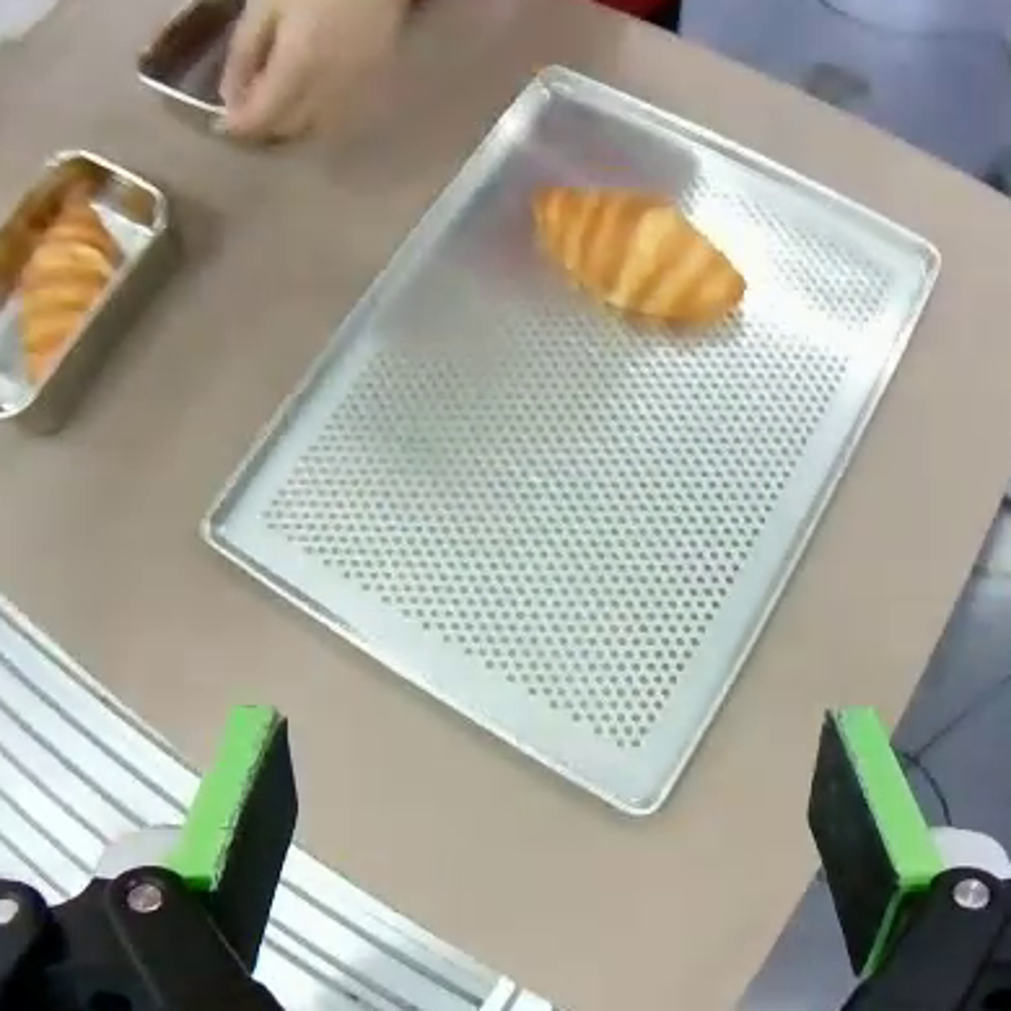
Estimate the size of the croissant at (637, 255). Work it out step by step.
Actual size: about 11.5 cm
Edge pixels: (572, 190), (702, 321)
Apparent size = sqrt((702 - 572)^2 + (321 - 190)^2) = 185 px
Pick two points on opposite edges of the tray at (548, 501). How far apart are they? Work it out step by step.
Actual size: about 31.0 cm
Edge pixels: (372, 291), (804, 543)
Apparent size = sqrt((804 - 372)^2 + (543 - 291)^2) = 500 px
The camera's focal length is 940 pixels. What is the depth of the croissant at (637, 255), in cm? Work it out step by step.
Depth = focal length * actual size / apparent size = 940 * 11.5 / 185 = 58.4 cm
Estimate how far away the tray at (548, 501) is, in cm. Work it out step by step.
Depth = focal length * actual size / apparent size = 940 * 31.0 / 500 = 58.3 cm
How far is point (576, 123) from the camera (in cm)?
63.4
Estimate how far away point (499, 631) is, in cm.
51.7
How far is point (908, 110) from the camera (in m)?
1.73
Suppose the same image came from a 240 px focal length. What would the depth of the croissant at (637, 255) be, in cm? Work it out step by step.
Depth = focal length * actual size / apparent size = 240 * 11.5 / 185 = 14.9 cm
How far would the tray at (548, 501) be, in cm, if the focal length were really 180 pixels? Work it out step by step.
Depth = focal length * actual size / apparent size = 180 * 31.0 / 500 = 11.2 cm
